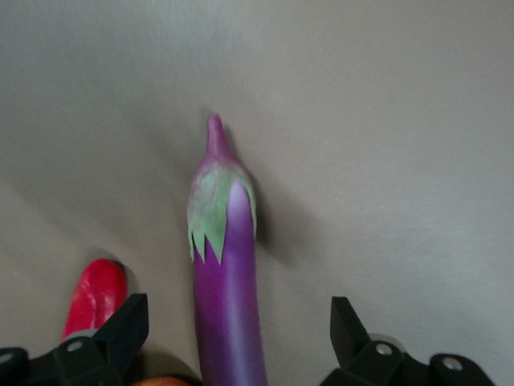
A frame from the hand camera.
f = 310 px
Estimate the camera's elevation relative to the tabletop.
The camera is at 18.5 cm.

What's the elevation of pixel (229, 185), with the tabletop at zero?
It's 3.1 cm up.

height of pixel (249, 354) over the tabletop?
Its height is 3.4 cm.

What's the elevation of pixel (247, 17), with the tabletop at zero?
Its height is 0.0 cm.

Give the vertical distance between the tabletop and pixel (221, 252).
Its height is 3.7 cm.

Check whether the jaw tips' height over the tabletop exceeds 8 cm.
no

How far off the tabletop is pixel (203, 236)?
Its height is 3.5 cm.

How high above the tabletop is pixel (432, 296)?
It's 0.0 cm up.

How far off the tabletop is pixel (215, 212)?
It's 3.5 cm up.

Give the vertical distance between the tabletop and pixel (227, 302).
It's 3.7 cm up.

